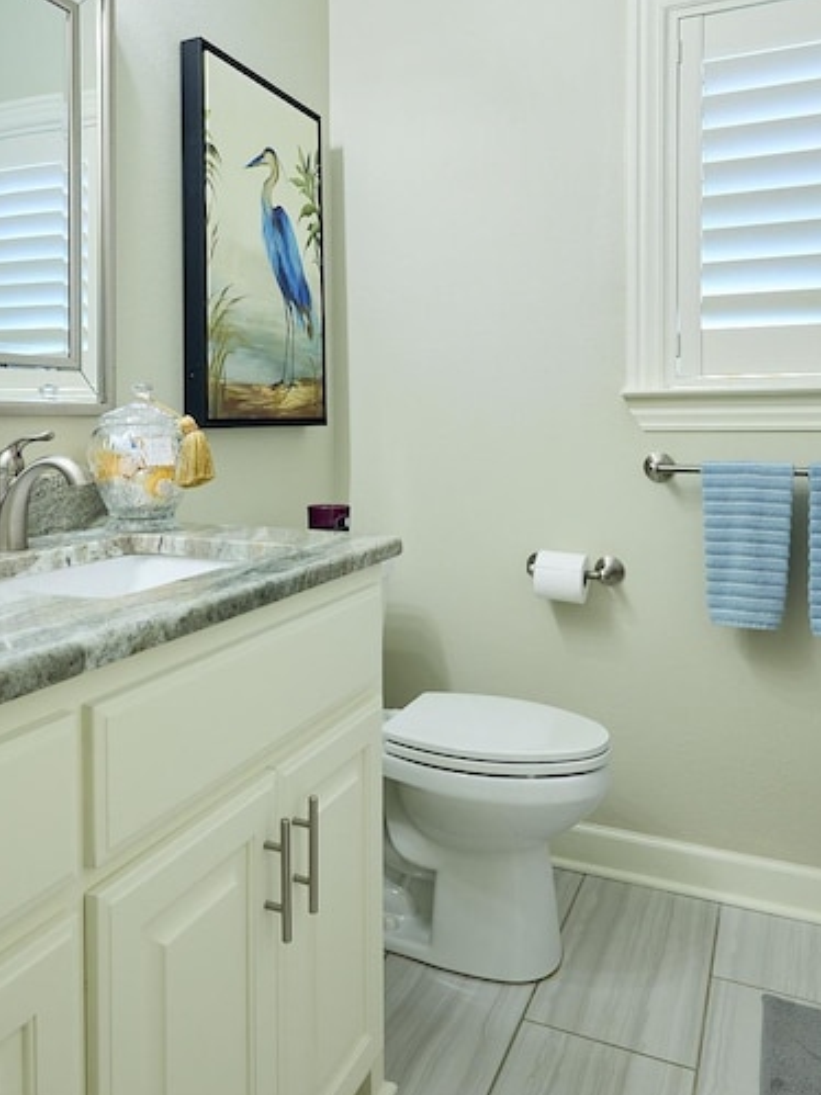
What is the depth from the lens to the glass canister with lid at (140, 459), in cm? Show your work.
Edge pixels: (139, 388), (133, 530)
Real size parallel to the image plane ≈ 23.2 cm
Size in the image = √((139 - 133)² + (530 - 388)²) = 142 px
Focal length ≈ 940 px
Distance from the camera = focal length · real size / size in the image = 940 · 23.2 / 142 = 153.6 cm
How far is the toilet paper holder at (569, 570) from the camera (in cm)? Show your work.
Edge pixels: (526, 573), (625, 573)
Real size parallel to the image plane ≈ 22.8 cm
Size in the image = 625 - 526 = 99 px
Distance from the camera = focal length · real size / size in the image = 940 · 22.8 / 99 = 216.5 cm
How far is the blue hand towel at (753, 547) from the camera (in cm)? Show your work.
Edge pixels: (749, 464), (749, 631)
Real size parallel to the image plane ≈ 34.8 cm
Size in the image = 631 - 464 = 167 px
Distance from the camera = focal length · real size / size in the image = 940 · 34.8 / 167 = 195.9 cm
